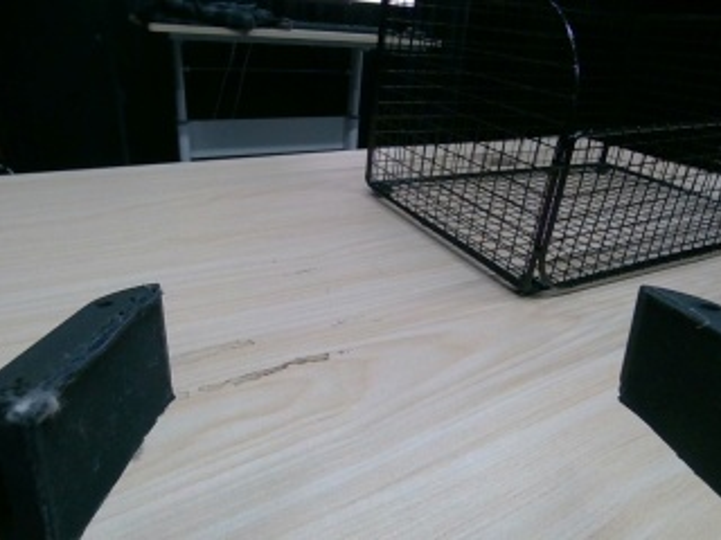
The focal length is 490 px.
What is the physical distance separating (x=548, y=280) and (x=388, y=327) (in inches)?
4.51

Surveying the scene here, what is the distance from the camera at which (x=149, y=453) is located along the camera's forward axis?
0.176 meters

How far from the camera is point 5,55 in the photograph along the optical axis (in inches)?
63.91

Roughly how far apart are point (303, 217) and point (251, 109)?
1.906 m

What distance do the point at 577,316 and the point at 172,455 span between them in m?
0.226

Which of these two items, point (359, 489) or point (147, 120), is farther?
point (147, 120)

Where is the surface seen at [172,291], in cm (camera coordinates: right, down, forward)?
(-10.7, 1.2, 27.4)

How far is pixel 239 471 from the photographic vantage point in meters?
0.172

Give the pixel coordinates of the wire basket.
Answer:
(593,169)

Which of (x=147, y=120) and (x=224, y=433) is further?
(x=147, y=120)

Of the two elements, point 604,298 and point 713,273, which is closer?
point 604,298

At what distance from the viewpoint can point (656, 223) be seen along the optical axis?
16.32 inches

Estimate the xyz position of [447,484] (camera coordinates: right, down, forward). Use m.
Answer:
(0.031, 0.076, 0.174)

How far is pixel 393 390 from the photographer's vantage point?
215 mm

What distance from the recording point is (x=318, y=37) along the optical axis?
1.693 meters

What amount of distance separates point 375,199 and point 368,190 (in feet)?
0.074

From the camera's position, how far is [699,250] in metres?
0.368

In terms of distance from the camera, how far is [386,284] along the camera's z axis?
0.300m
